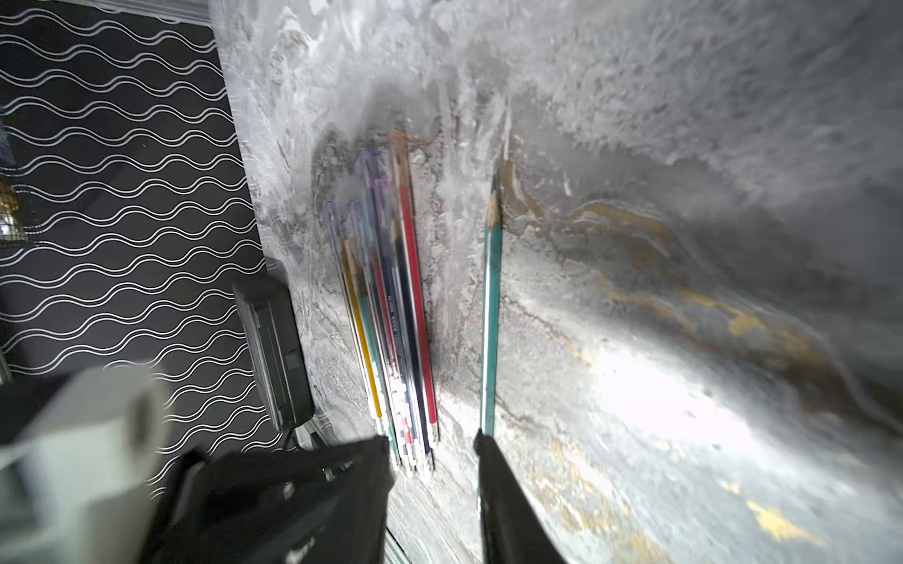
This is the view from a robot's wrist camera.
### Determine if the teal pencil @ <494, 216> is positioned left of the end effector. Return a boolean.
false

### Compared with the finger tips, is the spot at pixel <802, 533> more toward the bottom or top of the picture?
The spot at pixel <802, 533> is closer to the bottom edge than the finger tips.

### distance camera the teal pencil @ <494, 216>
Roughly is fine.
142 mm from the camera.

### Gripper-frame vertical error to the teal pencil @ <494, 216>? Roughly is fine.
Looks like 47 mm up.

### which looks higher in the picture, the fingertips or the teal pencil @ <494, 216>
In the picture, the teal pencil @ <494, 216> appears higher than the fingertips.

